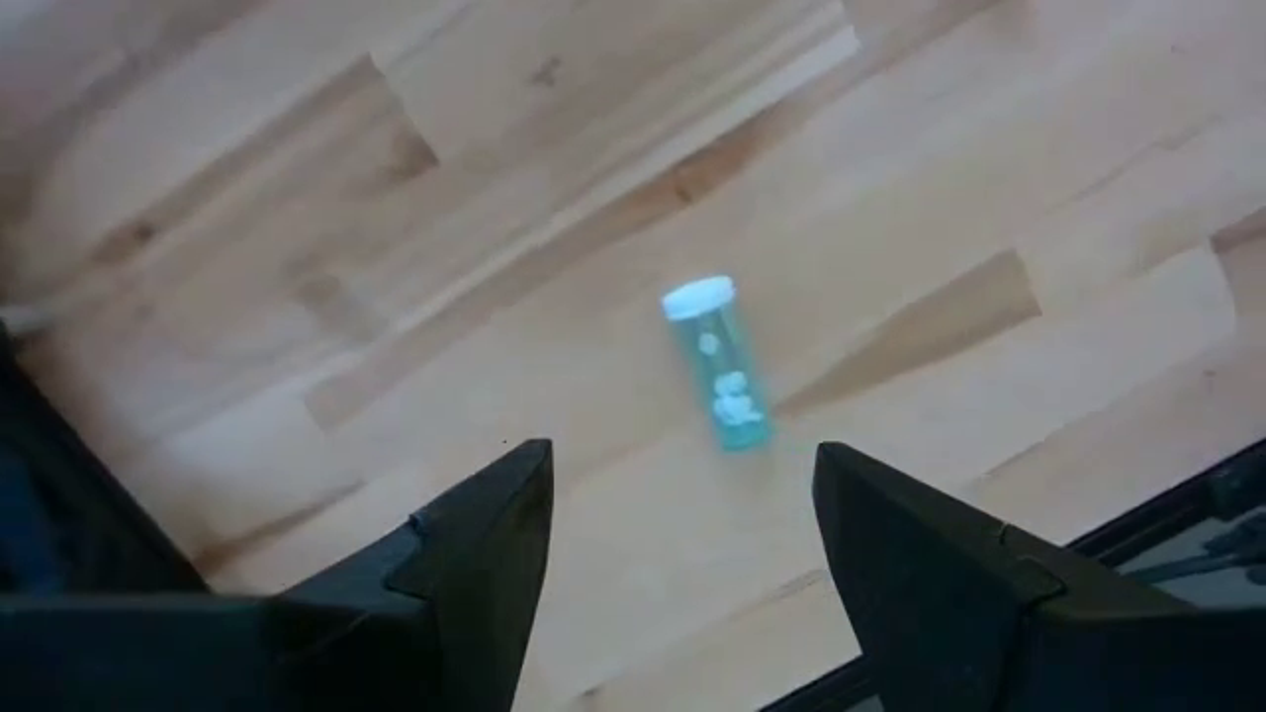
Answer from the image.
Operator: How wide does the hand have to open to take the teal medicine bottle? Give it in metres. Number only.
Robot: 0.023
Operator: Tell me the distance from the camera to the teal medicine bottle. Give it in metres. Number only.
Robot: 0.238
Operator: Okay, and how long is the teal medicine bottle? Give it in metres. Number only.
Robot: 0.069
